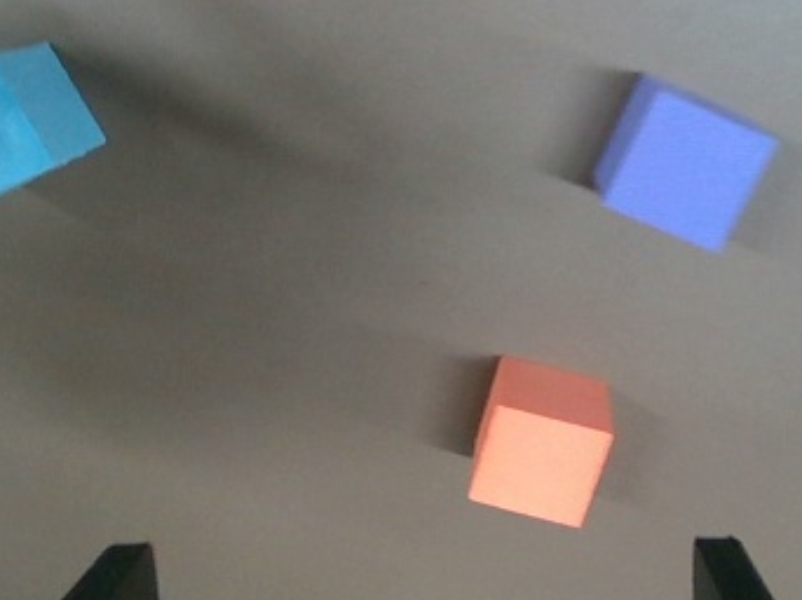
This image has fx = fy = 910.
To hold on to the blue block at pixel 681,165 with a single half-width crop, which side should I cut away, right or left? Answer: Left.
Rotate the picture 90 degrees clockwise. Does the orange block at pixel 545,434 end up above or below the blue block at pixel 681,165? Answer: Above.
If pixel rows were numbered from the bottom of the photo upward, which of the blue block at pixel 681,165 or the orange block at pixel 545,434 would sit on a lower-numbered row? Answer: The orange block.
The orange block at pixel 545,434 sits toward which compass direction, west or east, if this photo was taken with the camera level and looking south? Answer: West.
